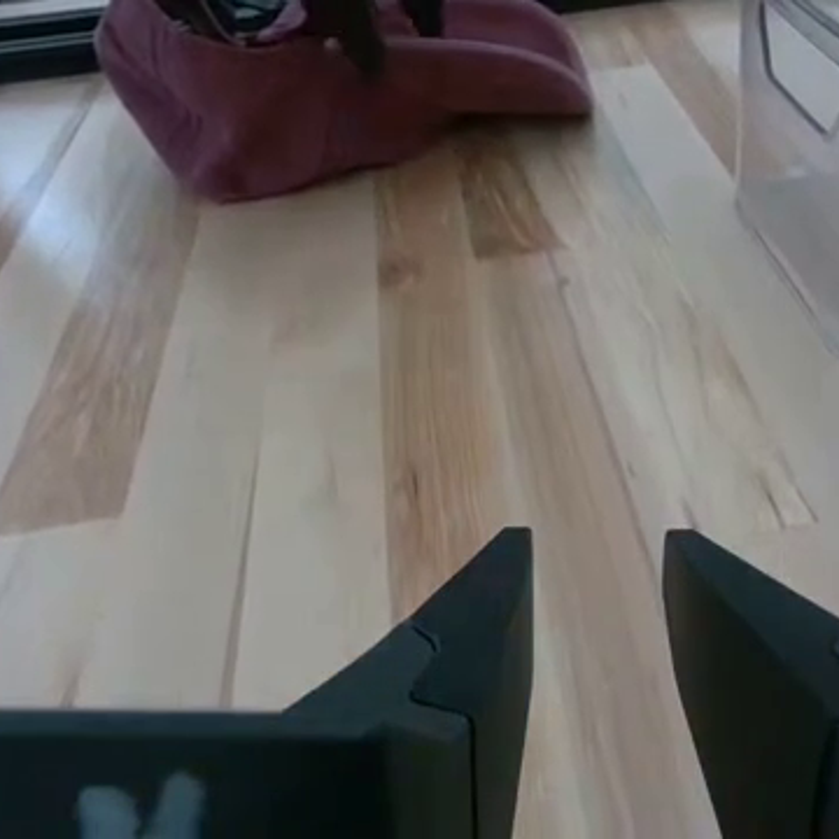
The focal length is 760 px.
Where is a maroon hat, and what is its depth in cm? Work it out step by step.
Location: (257, 108)
Opposite edges: (122, 100), (590, 100)
Apparent span = 590 − 122 = 468 px
Actual span ≈ 23.2 cm
Depth = focal length × actual span / apparent span = 760 × 23.2 / 468 = 37.7 cm
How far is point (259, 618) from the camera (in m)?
0.22
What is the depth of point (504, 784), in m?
0.07
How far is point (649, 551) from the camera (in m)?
0.23
